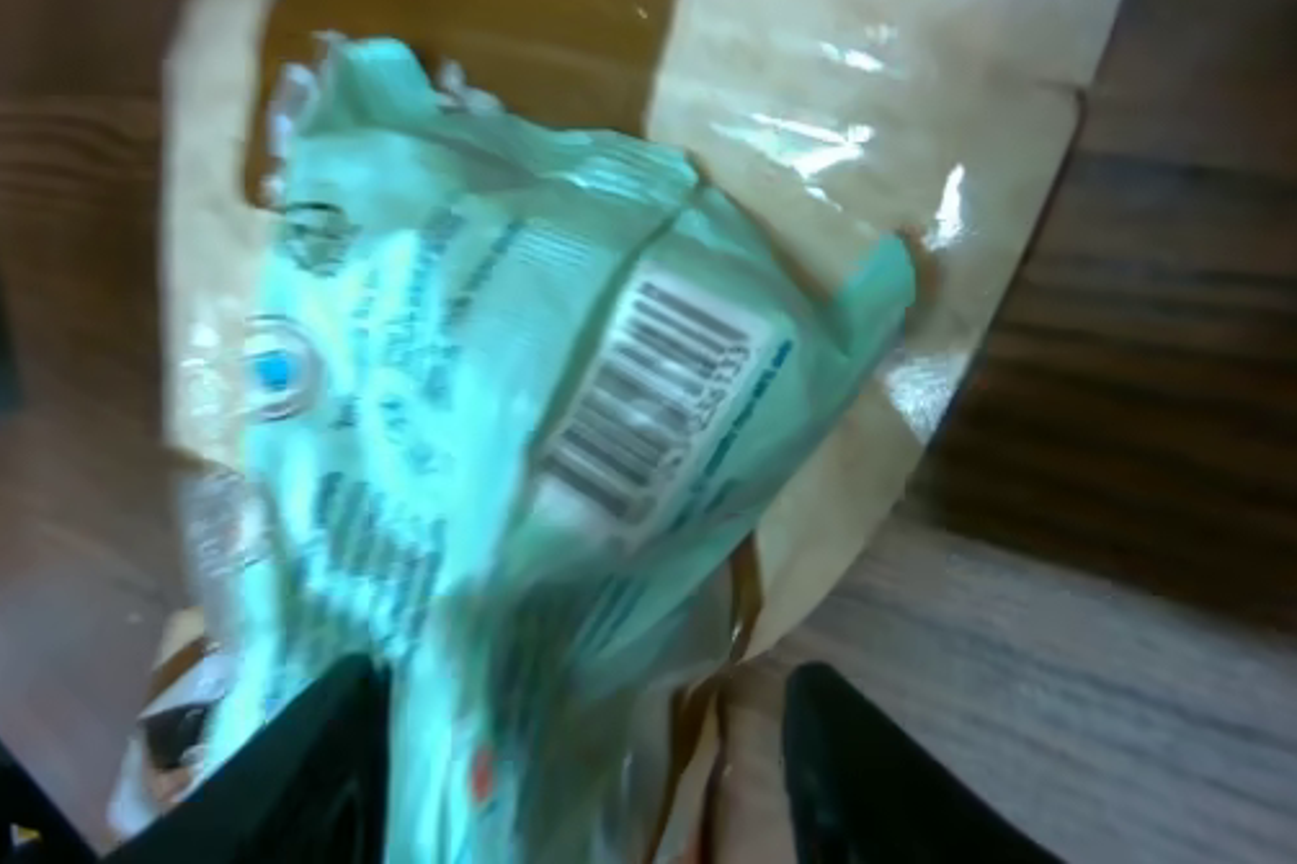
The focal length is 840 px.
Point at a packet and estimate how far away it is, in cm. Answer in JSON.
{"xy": [555, 377], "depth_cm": 9.0}
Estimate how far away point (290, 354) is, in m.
0.107
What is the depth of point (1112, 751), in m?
0.104
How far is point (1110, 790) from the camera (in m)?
0.106
